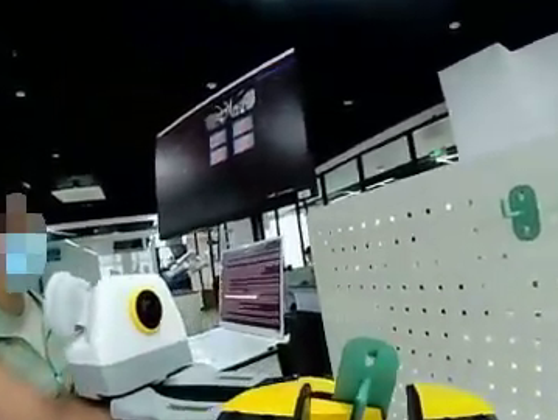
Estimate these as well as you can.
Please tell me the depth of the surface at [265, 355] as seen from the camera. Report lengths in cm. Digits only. 67.6
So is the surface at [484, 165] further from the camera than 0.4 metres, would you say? No
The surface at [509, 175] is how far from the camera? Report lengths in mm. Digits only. 217
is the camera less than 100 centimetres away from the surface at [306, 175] Yes
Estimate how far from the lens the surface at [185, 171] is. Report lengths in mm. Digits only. 926
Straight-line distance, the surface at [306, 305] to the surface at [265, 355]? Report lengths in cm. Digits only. 248.3
